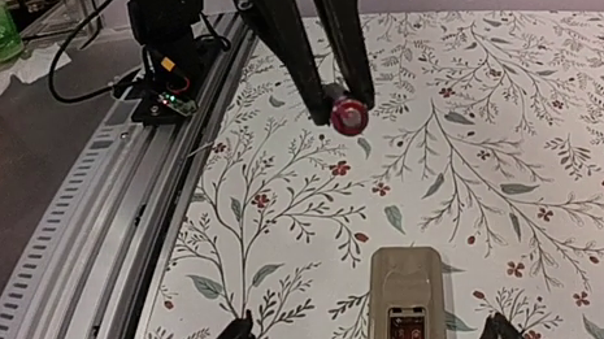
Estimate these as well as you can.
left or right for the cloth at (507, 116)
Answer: right
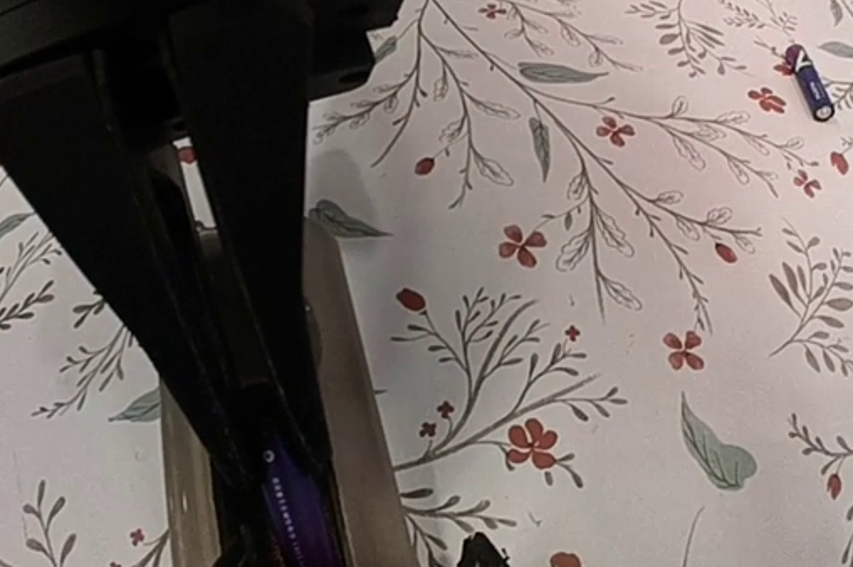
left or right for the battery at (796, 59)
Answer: right
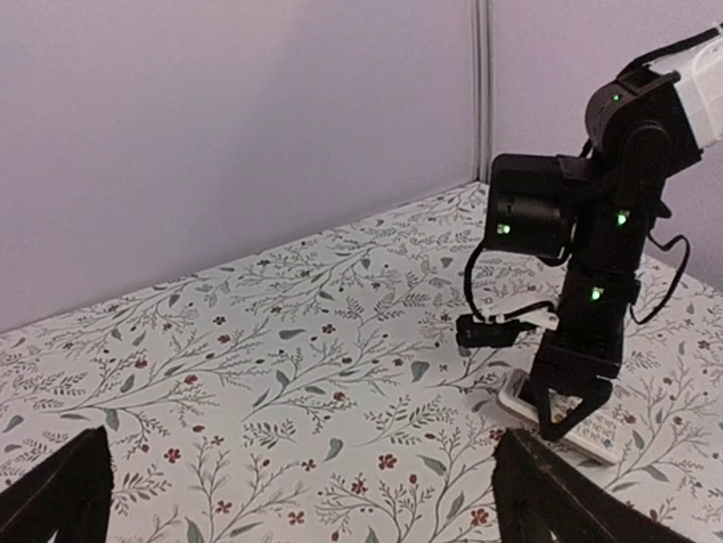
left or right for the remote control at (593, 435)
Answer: right
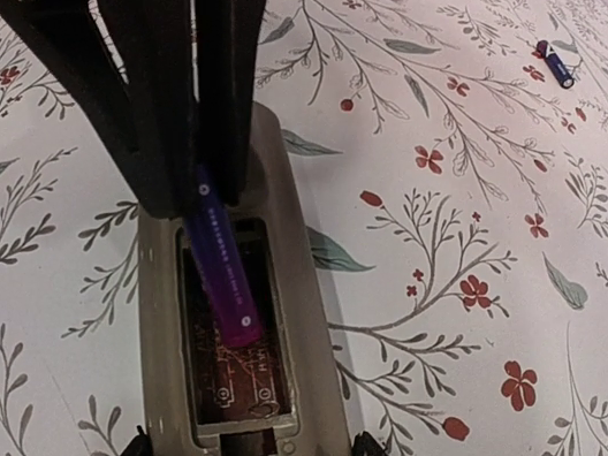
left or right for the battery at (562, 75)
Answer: right
